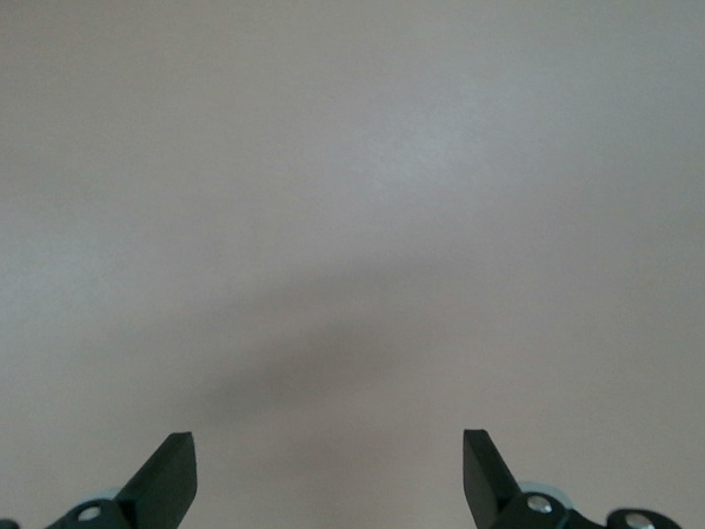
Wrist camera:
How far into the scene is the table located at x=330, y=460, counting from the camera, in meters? 0.601 m.
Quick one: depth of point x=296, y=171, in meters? 0.559 m.
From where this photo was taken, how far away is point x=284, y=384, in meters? 0.593 m.
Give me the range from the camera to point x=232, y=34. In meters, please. 0.540 m.
